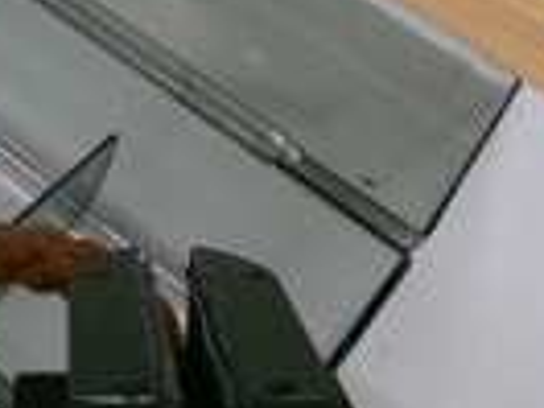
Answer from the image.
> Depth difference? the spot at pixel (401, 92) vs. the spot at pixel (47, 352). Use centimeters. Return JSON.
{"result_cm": 8.9}
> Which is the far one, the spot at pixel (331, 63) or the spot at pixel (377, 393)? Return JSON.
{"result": "spot at pixel (331, 63)"}
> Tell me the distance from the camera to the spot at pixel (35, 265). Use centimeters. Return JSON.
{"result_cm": 9.6}
